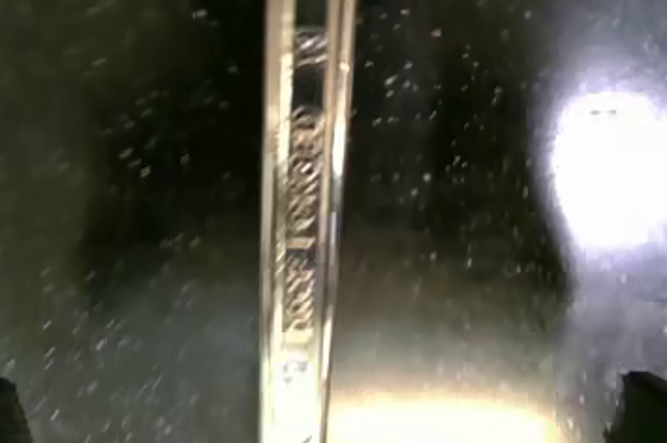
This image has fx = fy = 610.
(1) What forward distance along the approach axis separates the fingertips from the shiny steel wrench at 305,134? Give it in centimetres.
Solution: 2.3 cm along the approach axis.
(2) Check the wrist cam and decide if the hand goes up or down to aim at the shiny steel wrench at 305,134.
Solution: Up, toward the shiny steel wrench at 305,134.
